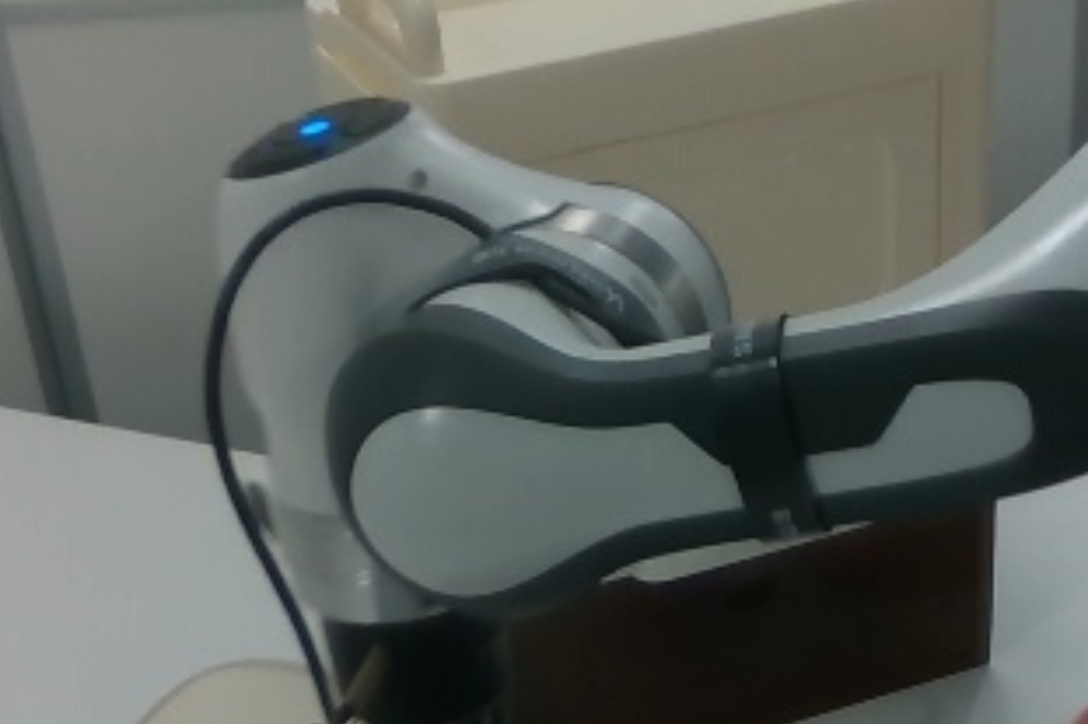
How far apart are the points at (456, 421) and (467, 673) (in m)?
0.205
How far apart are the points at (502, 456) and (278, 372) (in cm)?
14.2
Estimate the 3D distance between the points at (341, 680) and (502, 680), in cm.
6.3
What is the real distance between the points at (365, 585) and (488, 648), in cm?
6.5
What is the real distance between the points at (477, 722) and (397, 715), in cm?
6.0
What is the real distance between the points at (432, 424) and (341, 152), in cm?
12.6
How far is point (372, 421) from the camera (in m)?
0.644
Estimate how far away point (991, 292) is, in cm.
59.9
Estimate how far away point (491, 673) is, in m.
0.832
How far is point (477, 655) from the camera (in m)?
0.822
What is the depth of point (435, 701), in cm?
82.1
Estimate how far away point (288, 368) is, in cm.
73.8
